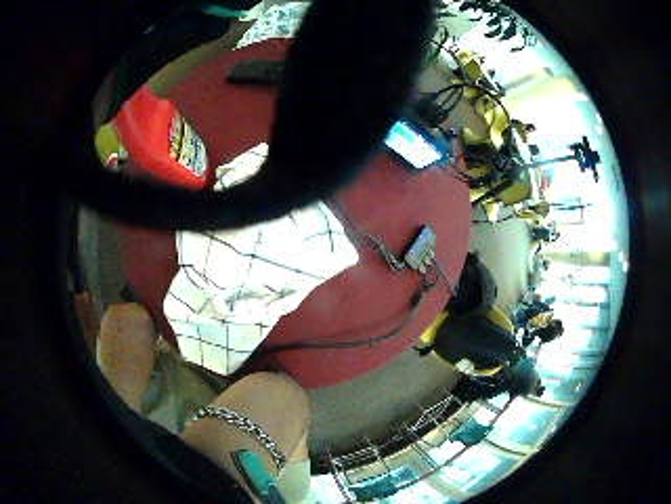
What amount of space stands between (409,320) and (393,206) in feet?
0.755

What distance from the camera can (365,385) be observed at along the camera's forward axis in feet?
3.663

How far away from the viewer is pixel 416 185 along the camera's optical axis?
303mm

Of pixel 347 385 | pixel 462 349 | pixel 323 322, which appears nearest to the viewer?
pixel 323 322

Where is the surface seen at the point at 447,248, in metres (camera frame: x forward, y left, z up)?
(0.336, -0.258, -0.015)

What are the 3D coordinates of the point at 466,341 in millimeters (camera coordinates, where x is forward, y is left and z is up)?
(583, -650, -508)

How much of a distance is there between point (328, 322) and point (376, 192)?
24.3 centimetres

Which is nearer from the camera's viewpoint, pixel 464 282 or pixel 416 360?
pixel 464 282

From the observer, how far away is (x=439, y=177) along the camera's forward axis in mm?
325

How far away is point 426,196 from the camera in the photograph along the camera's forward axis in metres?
0.312

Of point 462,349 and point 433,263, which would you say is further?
point 462,349

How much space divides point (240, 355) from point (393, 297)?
29.5 cm

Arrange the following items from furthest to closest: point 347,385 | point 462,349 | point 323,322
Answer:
1. point 347,385
2. point 462,349
3. point 323,322

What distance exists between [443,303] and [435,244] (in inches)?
6.14

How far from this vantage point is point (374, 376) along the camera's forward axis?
1142 mm

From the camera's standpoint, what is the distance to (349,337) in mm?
261

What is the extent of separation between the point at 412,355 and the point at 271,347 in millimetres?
1619

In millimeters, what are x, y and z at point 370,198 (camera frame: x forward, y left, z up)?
(271, -52, 78)

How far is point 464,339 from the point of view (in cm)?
59.4

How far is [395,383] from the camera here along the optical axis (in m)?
1.203

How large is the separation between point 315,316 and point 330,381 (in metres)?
0.164

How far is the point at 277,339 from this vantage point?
0.742ft

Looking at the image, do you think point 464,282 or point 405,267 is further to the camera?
point 464,282
